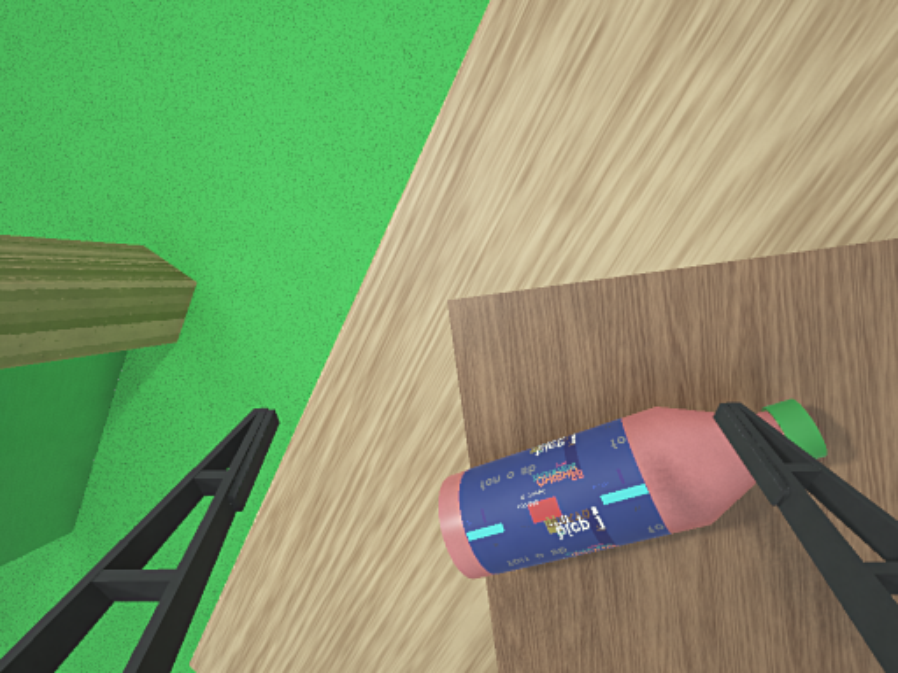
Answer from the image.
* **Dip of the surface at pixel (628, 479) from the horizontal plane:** 22 degrees
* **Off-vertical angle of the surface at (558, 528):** 86 degrees
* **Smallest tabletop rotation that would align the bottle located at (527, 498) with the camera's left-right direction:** 26 degrees
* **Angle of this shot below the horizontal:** 70 degrees
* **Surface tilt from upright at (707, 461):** 59 degrees
